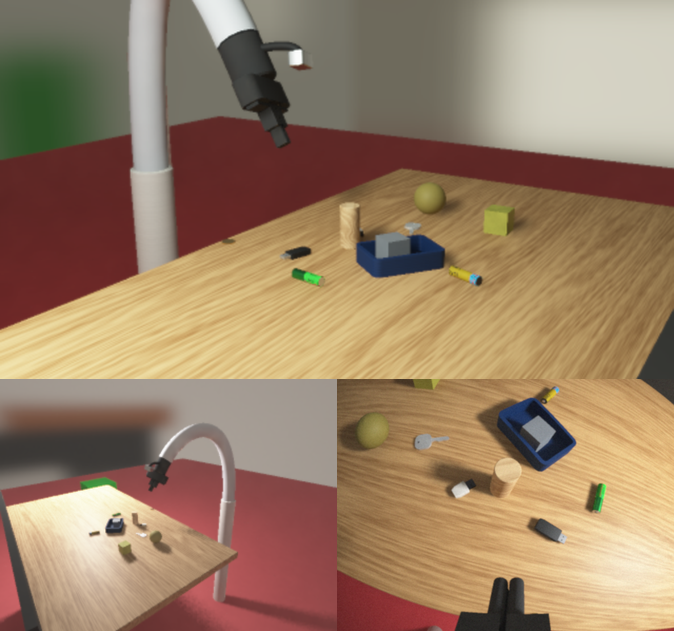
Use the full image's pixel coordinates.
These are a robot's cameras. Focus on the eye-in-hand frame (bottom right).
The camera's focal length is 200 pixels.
tool tip to the tray seen at (523, 416), in tool frame

0.3 inches right, 5.3 inches up and 10.0 inches forward from the fingertips.

How much lateral travel brings the tool tip in line with the plug seen at (549, 531)?

That's 1.7 inches right.

Vertically, in the tool's frame, how far is it from the tool tip's line to the ball seen at (372, 431)?

I'd say 5.0 inches up.

By how much, and which way, is the battery seen at (599, 498) off to the side of the gripper?

Around 5.0 inches right.

How far apart sideways are the gripper tips and the key seen at (427, 441), and in what direction?

About 5.4 inches left.

from the fingertips, is the cylinder seen at (505, 477) under 3 inches away
Answer yes or no.

No.

right of the claw: the cube seen at (537, 433)? Answer yes or no.

Yes.

